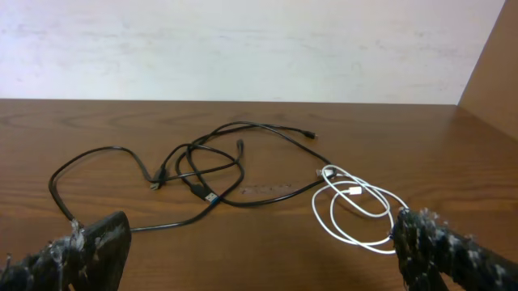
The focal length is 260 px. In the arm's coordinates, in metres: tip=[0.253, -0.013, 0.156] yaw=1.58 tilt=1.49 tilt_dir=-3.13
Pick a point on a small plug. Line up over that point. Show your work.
Small plug: pixel (160, 174)
Where the gripper would land: below the image
Error right in the image ≈ -0.137 m
Error up in the image ≈ 0.237 m
Image right, in the arm's axes = (cos(yaw), sin(yaw)) = (cos(1.58), sin(1.58)) = (-0.009, 1.000)
Image up, in the arm's axes = (-sin(yaw), cos(yaw)) = (-1.000, -0.009)
Move = error right · image right + error up · image up = -0.137 · (-0.009, 1.000) + 0.237 · (-1.000, -0.009) = (-0.236, -0.139) m
Goal = tip + move = (0.253, -0.013) + (-0.236, -0.139) = (0.017, -0.152) m
Length of the move = √((-0.236)² + (-0.139)²) = 0.274 m
Already lined up (within 0.02 m)? 0.274 ≥ 0.02, so no
